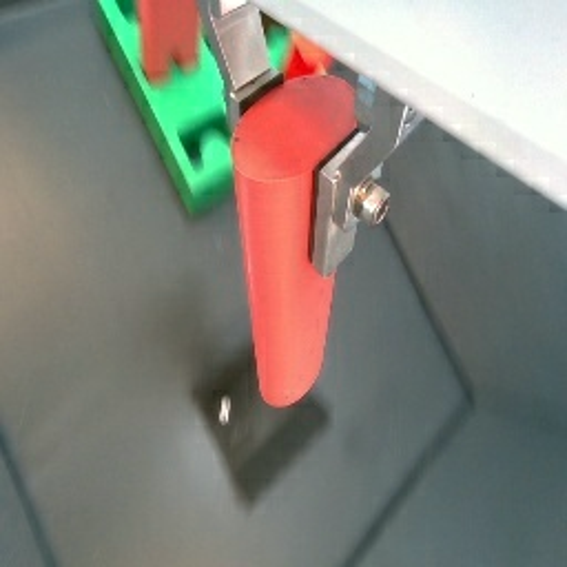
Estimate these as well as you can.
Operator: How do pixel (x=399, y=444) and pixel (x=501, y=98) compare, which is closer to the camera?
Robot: pixel (x=501, y=98)
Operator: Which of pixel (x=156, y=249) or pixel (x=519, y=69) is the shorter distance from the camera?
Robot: pixel (x=519, y=69)
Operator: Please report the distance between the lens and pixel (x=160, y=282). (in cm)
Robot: about 40.1 centimetres
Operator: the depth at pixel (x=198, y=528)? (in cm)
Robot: about 36.3 centimetres
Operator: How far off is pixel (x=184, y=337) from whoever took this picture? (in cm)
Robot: about 39.7 centimetres
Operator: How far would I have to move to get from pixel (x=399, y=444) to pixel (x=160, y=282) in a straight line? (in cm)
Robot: about 34.0 centimetres
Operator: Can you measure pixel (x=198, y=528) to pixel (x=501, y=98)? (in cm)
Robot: about 39.2 centimetres
